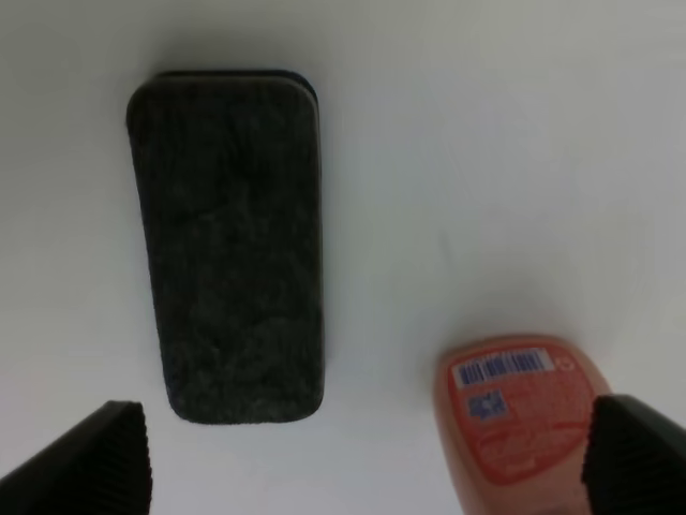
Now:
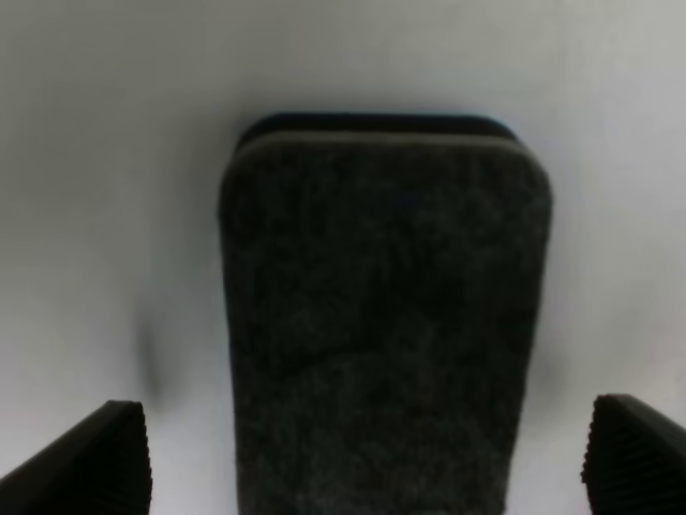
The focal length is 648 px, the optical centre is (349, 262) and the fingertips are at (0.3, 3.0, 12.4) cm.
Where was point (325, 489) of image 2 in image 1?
[208, 303]
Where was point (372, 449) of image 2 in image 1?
[233, 274]
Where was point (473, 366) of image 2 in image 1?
[285, 216]
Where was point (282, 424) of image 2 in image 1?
[175, 257]
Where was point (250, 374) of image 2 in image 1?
[153, 223]
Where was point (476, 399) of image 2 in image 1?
[290, 239]
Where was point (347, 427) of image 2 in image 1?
[217, 260]
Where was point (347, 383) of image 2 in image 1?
[213, 231]
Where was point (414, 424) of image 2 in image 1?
[255, 256]
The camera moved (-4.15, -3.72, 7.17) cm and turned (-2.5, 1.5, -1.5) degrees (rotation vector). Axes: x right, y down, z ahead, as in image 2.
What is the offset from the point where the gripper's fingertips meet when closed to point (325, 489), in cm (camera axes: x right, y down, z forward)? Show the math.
Same point in image 1: (208, 303)
Lens distortion: small
With the camera's turn undone = (208, 303) rotated by (2.5, -1.5, 1.5) degrees = (190, 271)
Parallax in y = 271 − 489 = -218 px
Pixels from centre = 271 − 262 = 9 px
Depth = (focal length × move down − pixels from centre × move ahead) / parallax = (648 × (-3.72) − 9 × 7.17) / (-218) = (-2410.56 − 64.53) / (-218) = -2475.09 / (-218) = 11.4 cm
Right of the camera = (x − centre x) × depth / focal length = (325 − 349) × 11.4 / 648 = -0.4 cm
Down from the camera = (y − centre y) × depth / focal length = (489 − 262) × 11.4 / 648 = 4.0 cm
Offset = (right, down, depth) − fingertips = (-0.4, 4.0, 11.4) − (0.3, 3.0, 12.4) = (-0.7, 1.0, -1.0) cm
Between the fingers? yes
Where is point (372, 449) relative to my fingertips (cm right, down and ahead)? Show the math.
Same point in image 1: (233, 274)
Lens distortion: small
With the camera's turn undone = (233, 274) rotated by (2.5, -1.5, 1.5) degrees = (215, 242)
Parallax in y = 242 − 449 = -207 px
Pixels from centre = 242 − 262 = -20 px
Depth = (focal length × move down − pixels from centre × move ahead) / parallax = (648 × (-3.72) − (-20) × 7.17) / (-207) = (-2410.56 − (-143.4)) / (-207) = -2267.16 / (-207) = 11.0 cm
Right of the camera = (x − centre x) × depth / focal length = (372 − 349) × 11.0 / 648 = 0.4 cm
Down from the camera = (y − centre y) × depth / focal length = (449 − 262) × 11.0 / 648 = 3.2 cm
Offset = (right, down, depth) − fingertips = (0.4, 3.2, 11.0) − (0.3, 3.0, 12.4) = (0.1, 0.2, -1.4) cm
Between the fingers? yes
